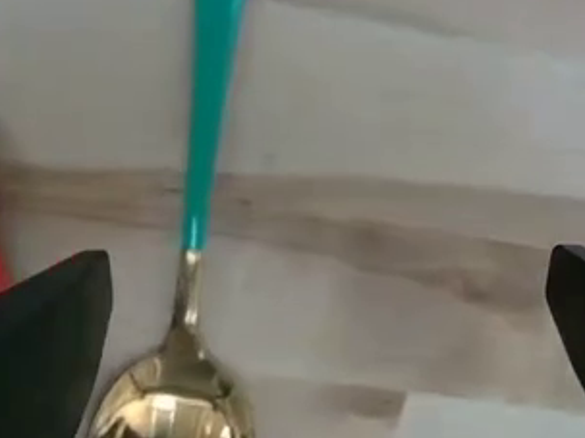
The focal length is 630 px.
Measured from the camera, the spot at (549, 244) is 15 cm away.
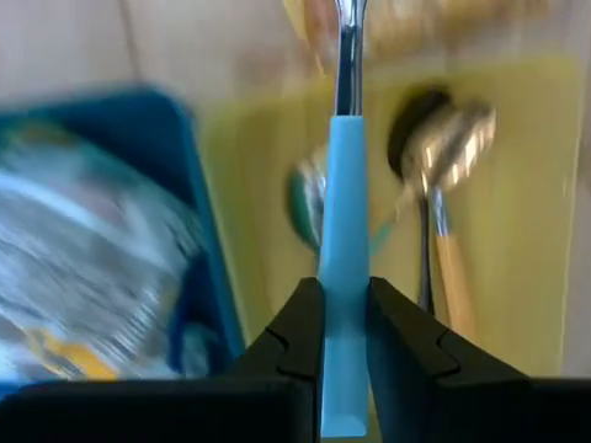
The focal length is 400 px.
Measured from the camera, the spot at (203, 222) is 25 cm away.
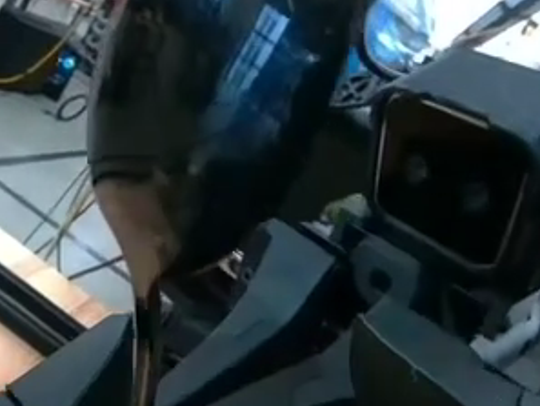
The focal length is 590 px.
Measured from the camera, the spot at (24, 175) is 354 cm away.
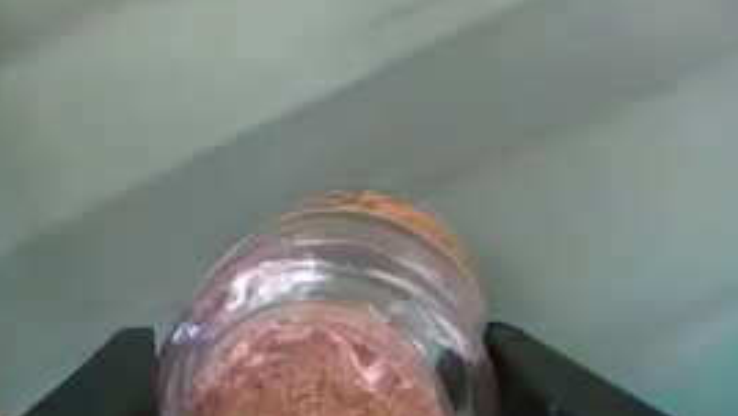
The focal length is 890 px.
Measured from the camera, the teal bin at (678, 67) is 14 cm away.
